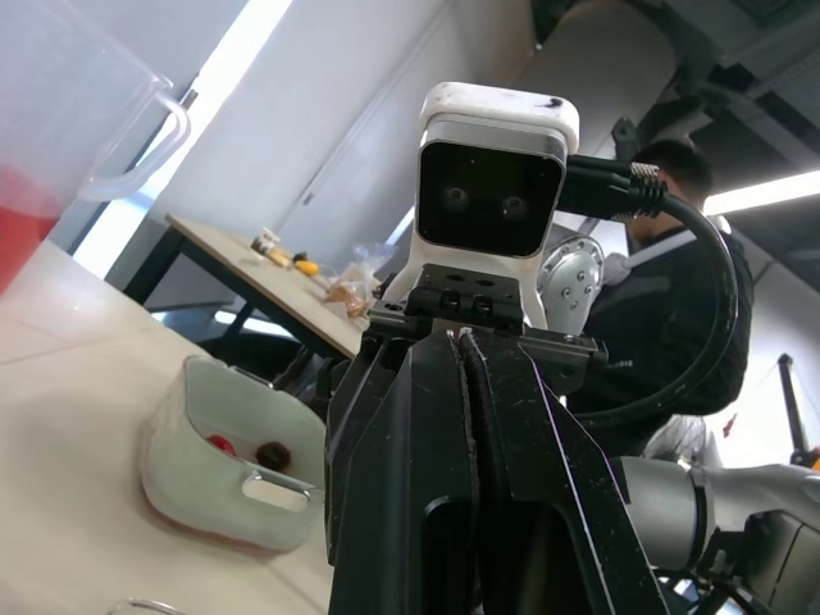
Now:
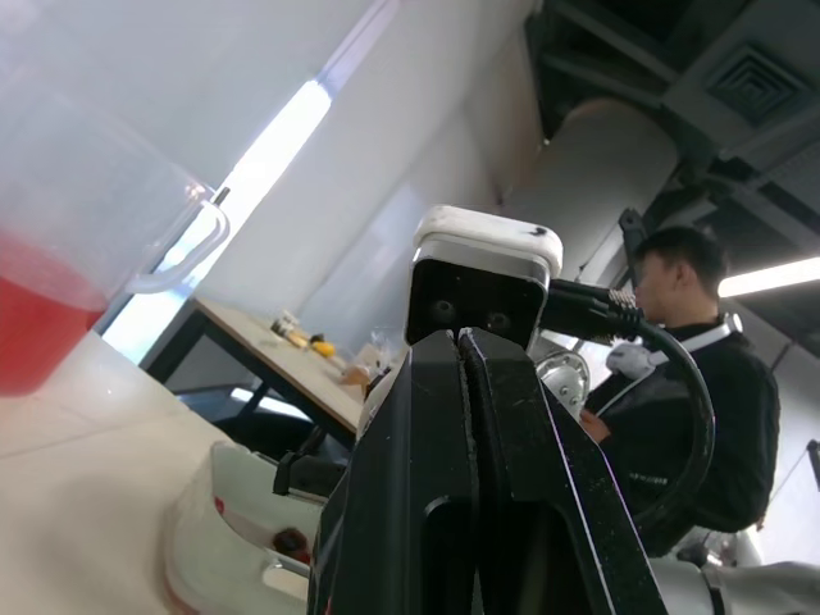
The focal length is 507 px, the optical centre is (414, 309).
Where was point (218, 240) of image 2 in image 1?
[178, 141]
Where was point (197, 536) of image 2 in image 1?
[172, 450]
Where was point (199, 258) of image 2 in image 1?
[158, 162]
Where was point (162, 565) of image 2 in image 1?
[139, 479]
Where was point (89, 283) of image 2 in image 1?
[34, 186]
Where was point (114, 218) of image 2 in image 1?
[55, 110]
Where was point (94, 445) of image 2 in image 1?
[60, 361]
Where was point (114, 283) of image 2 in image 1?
[65, 187]
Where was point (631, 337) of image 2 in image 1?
[653, 213]
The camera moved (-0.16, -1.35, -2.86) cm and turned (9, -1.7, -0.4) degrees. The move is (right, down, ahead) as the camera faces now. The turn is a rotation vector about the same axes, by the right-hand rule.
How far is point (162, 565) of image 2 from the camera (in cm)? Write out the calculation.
In image 1: (139, 479)
Lens distortion: small
Without the rotation = (139, 479) rotated by (-9, 1.7, 0.4) degrees = (139, 568)
Shift in x = 139 - 162 = -23 px
Pixels from centre = 139 - 414 = -275 px
Depth = (focal length * move right - pixels from centre * move ahead) / shift = (507 * (-0.16) - (-275) * (-2.86)) / (-23) = (-81.12 - 786.5) / (-23) = -867.62 / (-23) = 37.7 cm
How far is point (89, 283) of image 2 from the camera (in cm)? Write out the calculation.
In image 1: (34, 186)
Lens distortion: too large to triangulate
Depth by eye ≈ 45.7 cm
